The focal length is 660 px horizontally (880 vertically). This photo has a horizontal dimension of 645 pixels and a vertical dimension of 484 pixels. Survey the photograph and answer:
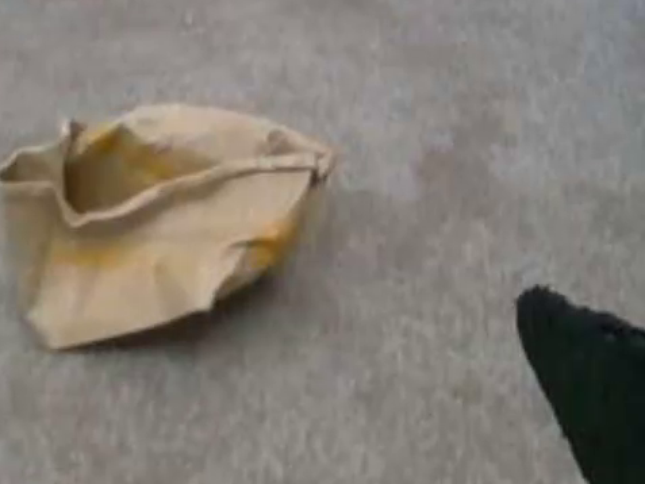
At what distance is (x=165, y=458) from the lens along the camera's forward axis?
11.98 inches

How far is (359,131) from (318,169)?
5.42 inches

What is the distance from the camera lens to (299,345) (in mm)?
351

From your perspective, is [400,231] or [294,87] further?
[294,87]

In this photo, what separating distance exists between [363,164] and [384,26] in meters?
0.159

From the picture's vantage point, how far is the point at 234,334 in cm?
35.8

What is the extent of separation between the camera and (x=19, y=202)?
338 millimetres

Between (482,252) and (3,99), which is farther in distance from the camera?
(3,99)

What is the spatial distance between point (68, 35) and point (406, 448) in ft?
1.572

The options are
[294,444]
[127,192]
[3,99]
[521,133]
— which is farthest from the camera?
[3,99]

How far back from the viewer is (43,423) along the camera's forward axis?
12.48 inches

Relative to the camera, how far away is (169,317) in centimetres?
32.9

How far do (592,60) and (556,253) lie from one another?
0.171 m

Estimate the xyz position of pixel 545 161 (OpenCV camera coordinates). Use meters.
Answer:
(0.133, -0.036, 0.441)

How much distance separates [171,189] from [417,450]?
0.161 m

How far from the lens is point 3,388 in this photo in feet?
1.102

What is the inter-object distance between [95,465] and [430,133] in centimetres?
28.0

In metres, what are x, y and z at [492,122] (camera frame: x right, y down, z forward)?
(0.109, -0.058, 0.473)

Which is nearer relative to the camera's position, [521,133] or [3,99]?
[521,133]

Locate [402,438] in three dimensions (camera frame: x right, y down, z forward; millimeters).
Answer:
(35, 69, 313)

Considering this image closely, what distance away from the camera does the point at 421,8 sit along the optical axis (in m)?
0.593

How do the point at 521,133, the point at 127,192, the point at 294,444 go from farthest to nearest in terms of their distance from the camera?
the point at 521,133 → the point at 127,192 → the point at 294,444

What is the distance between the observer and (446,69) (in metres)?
0.523
